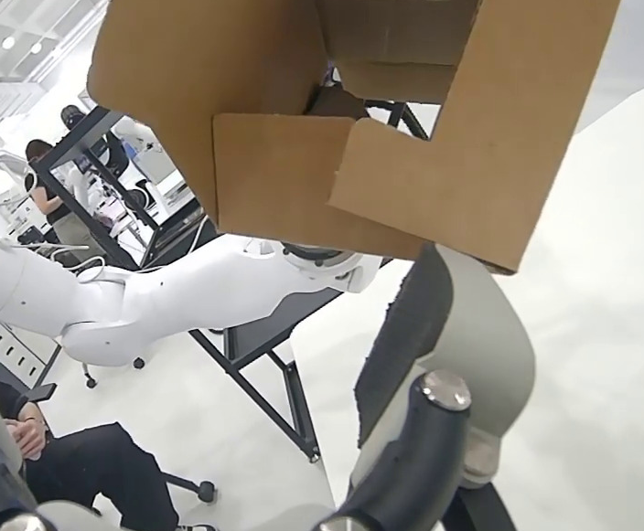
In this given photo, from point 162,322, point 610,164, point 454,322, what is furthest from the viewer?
point 610,164

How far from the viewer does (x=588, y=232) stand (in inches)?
20.75

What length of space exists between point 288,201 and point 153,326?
1.207 feet

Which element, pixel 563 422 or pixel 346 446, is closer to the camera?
pixel 563 422

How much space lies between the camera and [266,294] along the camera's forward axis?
1.392 ft

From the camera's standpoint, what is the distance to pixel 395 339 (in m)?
0.098

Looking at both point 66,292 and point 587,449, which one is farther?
point 66,292

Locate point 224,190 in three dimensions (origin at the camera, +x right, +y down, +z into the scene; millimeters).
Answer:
(-30, -22, 132)

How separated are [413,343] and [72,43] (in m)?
6.554

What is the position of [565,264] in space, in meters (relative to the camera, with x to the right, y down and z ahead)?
(0.241, -0.001, 0.514)

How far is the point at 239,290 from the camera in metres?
0.422

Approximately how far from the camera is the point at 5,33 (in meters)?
4.755

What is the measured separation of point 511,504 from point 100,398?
207.7 cm

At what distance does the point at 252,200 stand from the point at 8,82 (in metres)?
6.756

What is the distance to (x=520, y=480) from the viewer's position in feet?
1.282

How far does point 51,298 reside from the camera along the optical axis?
1.429 ft

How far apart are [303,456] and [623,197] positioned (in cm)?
96.8

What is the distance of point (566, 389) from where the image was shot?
422mm

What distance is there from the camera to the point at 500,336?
8.8 cm

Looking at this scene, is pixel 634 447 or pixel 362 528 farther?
pixel 634 447

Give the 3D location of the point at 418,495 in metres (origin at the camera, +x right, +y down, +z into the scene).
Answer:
(0.013, 0.033, 0.071)

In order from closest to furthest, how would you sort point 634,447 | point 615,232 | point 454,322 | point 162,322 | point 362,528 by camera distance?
1. point 362,528
2. point 454,322
3. point 634,447
4. point 162,322
5. point 615,232

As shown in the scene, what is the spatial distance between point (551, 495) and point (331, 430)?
0.214 m
